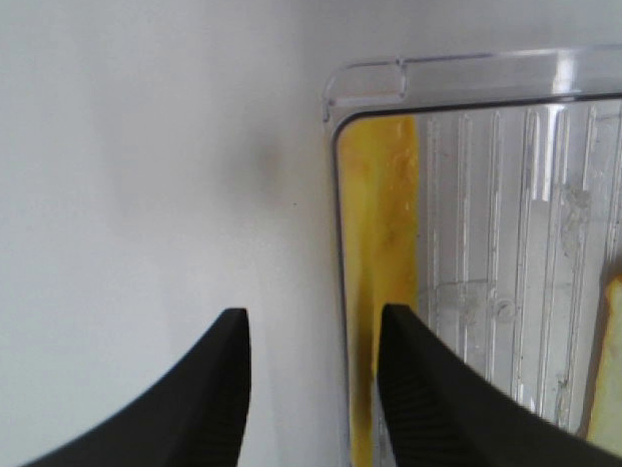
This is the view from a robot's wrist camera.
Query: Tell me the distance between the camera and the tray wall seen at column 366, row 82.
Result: 0.167 meters
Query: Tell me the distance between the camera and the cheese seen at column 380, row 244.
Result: 0.174 meters
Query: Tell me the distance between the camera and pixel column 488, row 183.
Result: 0.180 meters
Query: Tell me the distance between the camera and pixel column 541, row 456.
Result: 0.063 meters
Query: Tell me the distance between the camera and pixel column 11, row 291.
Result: 0.190 meters
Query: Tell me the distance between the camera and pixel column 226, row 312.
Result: 0.113 meters
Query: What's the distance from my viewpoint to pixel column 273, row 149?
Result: 0.174 meters
